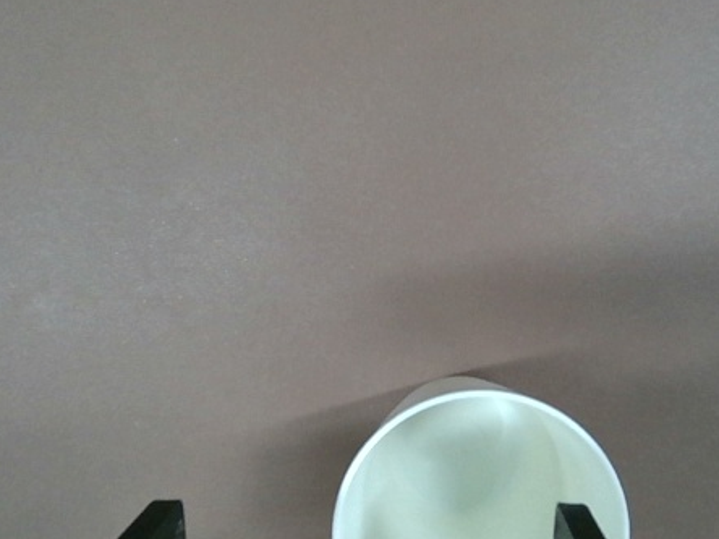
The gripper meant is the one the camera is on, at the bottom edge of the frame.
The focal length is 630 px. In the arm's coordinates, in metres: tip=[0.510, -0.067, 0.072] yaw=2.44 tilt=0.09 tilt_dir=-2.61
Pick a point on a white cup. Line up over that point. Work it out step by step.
White cup: pixel (452, 491)
Going straight down, the gripper lands at: (374, 482)
Error right in the picture ~ 0.030 m
Error up in the picture ~ -0.012 m
Picture right, in the arm's axes = (cos(yaw), sin(yaw)) = (cos(2.44), sin(2.44)) = (-0.764, 0.645)
Picture up, in the arm's axes = (-sin(yaw), cos(yaw)) = (-0.645, -0.764)
Move = error right * picture right + error up * picture up = 0.030 * (-0.764, 0.645) + (-0.012) * (-0.645, -0.764) = (-0.015, 0.029) m
Target = tip + move = (0.510, -0.067) + (-0.015, 0.029) = (0.495, -0.038) m
Length of the move = sqrt((-0.015)**2 + 0.029**2) = 0.033 m
Already lined up (within 0.02 m)? 0.033 >= 0.02, so no
